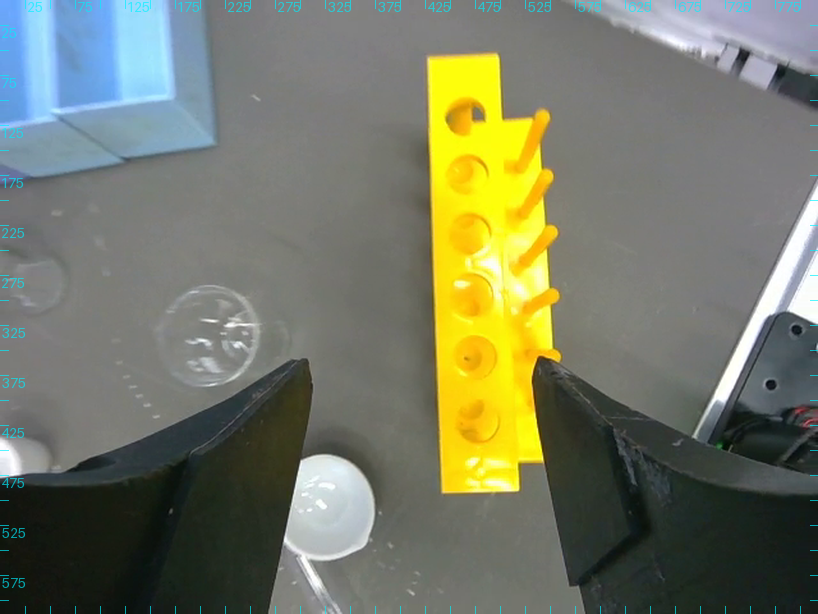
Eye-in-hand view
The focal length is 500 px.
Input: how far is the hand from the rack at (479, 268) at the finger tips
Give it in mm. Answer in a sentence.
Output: The fingertips are 117 mm from the rack at (479, 268).
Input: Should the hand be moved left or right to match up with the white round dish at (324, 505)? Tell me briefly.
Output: The white round dish at (324, 505)? left.
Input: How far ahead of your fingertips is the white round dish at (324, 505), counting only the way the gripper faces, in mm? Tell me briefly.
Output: 28 mm in the pointing direction.
